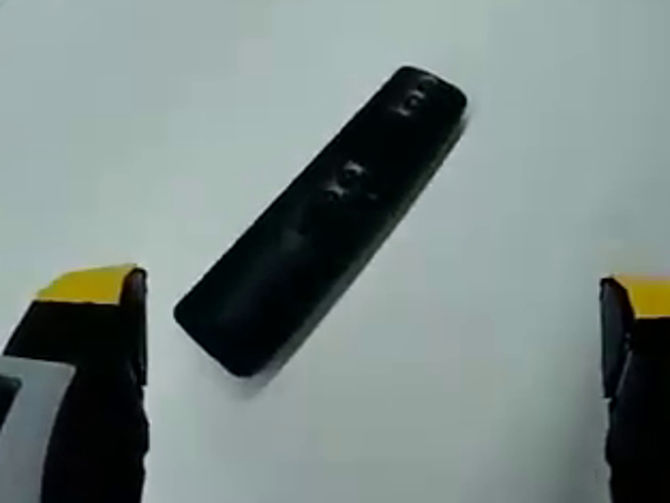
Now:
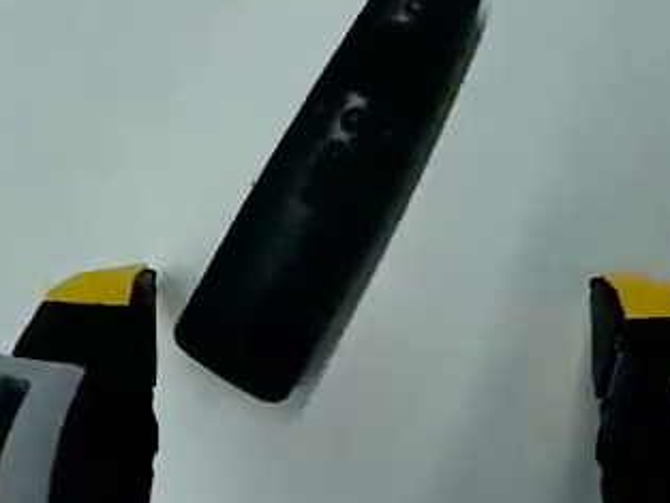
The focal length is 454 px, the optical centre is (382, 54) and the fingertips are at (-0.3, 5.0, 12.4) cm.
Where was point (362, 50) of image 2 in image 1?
[365, 129]
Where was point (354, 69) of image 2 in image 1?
[355, 143]
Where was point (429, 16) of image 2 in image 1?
[422, 111]
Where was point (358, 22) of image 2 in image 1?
[366, 107]
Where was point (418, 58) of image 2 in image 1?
[409, 140]
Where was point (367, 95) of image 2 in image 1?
[362, 164]
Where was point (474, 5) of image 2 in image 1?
[460, 107]
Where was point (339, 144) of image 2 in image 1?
[333, 195]
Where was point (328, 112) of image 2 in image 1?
[328, 172]
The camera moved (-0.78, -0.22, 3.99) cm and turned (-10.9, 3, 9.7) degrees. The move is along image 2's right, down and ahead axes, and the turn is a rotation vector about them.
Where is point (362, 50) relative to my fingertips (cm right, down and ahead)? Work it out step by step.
In image 1: (365, 129)
Lens distortion: small
Corrected for the turn = (365, 129) rotated by (10.9, -3, -9.7) degrees = (347, 46)
Shift in x = 347 - 362 = -15 px
Pixels from centre = 347 - 382 = -35 px
Depth = (focal length * move right - pixels from centre * move ahead) / shift = (454 * (-0.78) - (-35) * 3.99) / (-15) = (-354.12 - (-139.65)) / (-15) = -214.47 / (-15) = 14.3 cm
Right of the camera = (x - centre x) * depth / focal length = (362 - 382) * 14.3 / 454 = -0.6 cm
Down from the camera = (y - centre y) * depth / focal length = (50 - 54) * 14.3 / 454 = -0.1 cm
Offset = (right, down, depth) - fingertips = (-0.6, -0.1, 14.3) - (-0.3, 5.0, 12.4) = (-0.3, -5.1, 1.9) cm
Would closing now pinch that exact spot? no
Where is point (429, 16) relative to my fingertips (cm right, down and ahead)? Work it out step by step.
In image 1: (422, 111)
Lens distortion: small
Corrected for the turn = (422, 111) rotated by (10.9, -3, -9.7) degrees = (400, 19)
Shift in x = 400 - 429 = -29 px
Pixels from centre = 400 - 382 = 18 px
Depth = (focal length * move right - pixels from centre * move ahead) / shift = (454 * (-0.78) - 18 * 3.99) / (-29) = (-354.12 - 71.82) / (-29) = -425.94 / (-29) = 14.7 cm
Right of the camera = (x - centre x) * depth / focal length = (429 - 382) * 14.7 / 454 = 1.5 cm
Down from the camera = (y - centre y) * depth / focal length = (16 - 54) * 14.7 / 454 = -1.2 cm
Offset = (right, down, depth) - fingertips = (1.5, -1.2, 14.7) - (-0.3, 5.0, 12.4) = (1.8, -6.2, 2.3) cm
Would closing now pinch that exact spot? no
